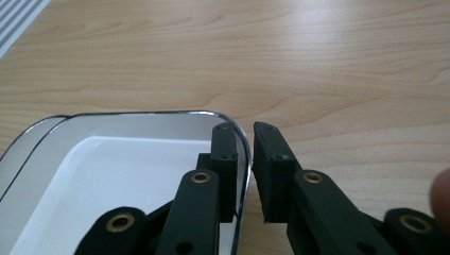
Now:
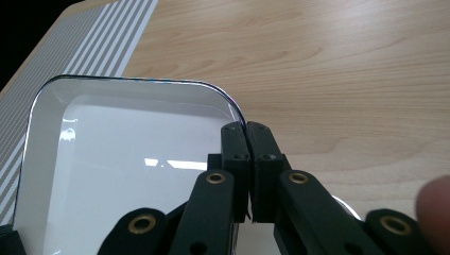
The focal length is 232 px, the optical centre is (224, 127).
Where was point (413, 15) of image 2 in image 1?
out of view
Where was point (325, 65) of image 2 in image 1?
[220, 31]
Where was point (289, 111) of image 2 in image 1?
[178, 70]
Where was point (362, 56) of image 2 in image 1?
[253, 25]
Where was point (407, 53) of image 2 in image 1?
[288, 24]
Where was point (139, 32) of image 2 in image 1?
out of view
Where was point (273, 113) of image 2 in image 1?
[163, 71]
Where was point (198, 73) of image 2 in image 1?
[104, 34]
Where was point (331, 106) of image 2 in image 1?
[216, 67]
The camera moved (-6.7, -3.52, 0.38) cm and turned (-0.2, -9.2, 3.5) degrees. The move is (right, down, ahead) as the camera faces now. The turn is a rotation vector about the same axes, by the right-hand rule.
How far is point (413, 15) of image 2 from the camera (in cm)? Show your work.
In image 1: out of view, so can't triangulate
Depth by eye ~ 20.3 cm
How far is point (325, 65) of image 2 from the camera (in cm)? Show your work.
In image 1: (220, 31)
Lens distortion: small
Corrected for the turn = (220, 31) rotated by (0.2, 9.2, -3.5) degrees = (252, 29)
Shift in x = 252 - 325 = -73 px
Pixels from centre = 252 - 224 = 28 px
Depth = (focal length * move right - pixels from centre * move ahead) / shift = (232 * (-6.7) - 28 * 0.38) / (-73) = (-1554.4 - 10.64) / (-73) = -1565.04 / (-73) = 21.4 cm
